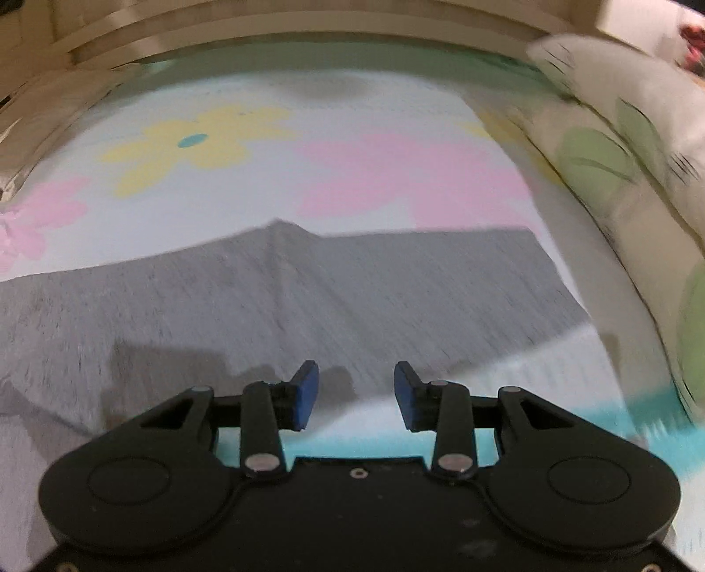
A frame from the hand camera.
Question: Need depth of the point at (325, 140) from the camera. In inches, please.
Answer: 15.8 in

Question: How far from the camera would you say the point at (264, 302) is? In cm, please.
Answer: 24.4 cm

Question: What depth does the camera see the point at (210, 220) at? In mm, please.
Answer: 296 mm

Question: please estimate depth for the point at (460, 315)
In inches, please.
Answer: 9.9 in

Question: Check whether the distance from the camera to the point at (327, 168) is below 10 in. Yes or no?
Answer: no

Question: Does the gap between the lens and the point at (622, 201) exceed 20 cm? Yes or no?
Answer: yes

